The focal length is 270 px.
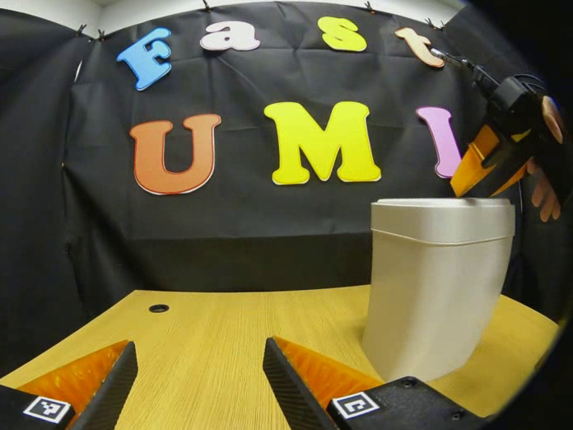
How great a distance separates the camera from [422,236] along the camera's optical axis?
258mm

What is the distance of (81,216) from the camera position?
0.647m

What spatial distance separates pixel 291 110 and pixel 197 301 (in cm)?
65.9

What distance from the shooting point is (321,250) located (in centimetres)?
69.6

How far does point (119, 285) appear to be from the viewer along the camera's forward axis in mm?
670

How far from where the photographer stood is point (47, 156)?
0.553m

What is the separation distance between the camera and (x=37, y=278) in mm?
486

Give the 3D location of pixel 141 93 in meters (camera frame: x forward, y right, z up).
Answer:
(0.719, -0.453, 0.498)

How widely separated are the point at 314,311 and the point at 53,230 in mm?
797

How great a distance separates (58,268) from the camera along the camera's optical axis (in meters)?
0.571

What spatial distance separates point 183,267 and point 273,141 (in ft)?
1.576

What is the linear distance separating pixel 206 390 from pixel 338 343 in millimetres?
245

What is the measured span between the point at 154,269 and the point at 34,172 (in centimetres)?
52.2

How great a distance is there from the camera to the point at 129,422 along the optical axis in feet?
0.539

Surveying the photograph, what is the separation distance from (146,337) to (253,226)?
0.409 m

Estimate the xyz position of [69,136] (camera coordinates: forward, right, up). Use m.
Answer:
(0.632, -0.697, 0.338)

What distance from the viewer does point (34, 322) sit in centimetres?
43.7

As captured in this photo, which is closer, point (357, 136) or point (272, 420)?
point (272, 420)

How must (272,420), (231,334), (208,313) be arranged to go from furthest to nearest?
(208,313), (231,334), (272,420)

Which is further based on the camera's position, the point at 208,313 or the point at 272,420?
the point at 208,313

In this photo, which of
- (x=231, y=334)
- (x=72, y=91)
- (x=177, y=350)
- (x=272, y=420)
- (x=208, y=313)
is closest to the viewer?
(x=272, y=420)

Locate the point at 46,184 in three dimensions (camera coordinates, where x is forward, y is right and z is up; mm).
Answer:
(552, -712, 135)

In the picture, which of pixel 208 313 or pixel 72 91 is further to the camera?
pixel 72 91
